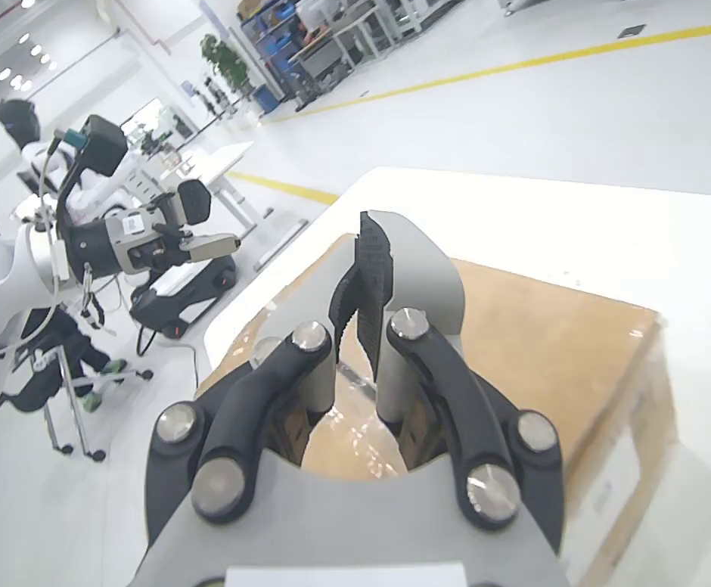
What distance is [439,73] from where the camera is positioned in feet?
9.144

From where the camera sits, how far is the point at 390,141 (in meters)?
2.502

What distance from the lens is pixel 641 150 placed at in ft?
3.850

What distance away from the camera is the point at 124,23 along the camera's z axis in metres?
5.113

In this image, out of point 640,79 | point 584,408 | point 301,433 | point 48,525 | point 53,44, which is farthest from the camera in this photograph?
point 53,44

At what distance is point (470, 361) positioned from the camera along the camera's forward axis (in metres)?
0.218

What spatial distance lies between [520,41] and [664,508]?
2979 millimetres

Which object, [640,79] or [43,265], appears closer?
[43,265]

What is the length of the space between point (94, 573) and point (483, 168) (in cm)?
235.3

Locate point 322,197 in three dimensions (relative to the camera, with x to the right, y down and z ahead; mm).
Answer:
(-245, -671, 2517)

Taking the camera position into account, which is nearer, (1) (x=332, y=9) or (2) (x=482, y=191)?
(2) (x=482, y=191)

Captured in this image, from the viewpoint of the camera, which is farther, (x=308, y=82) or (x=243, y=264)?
(x=308, y=82)

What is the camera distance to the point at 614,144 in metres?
1.265

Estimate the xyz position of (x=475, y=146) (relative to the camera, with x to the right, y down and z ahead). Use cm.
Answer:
(63.4, -77.9, 182.5)

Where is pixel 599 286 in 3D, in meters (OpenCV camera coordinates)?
(0.255, -0.006, 0.368)

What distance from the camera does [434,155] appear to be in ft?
6.633

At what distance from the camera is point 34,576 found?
165.2 cm

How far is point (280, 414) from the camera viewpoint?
7.9cm

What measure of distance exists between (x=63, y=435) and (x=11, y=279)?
2610 mm

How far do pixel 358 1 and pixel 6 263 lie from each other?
5047 millimetres

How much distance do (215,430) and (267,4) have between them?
585.3 cm

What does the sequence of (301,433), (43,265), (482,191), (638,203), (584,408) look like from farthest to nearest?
(482,191) → (638,203) → (43,265) → (584,408) → (301,433)

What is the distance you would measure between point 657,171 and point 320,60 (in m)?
4.635
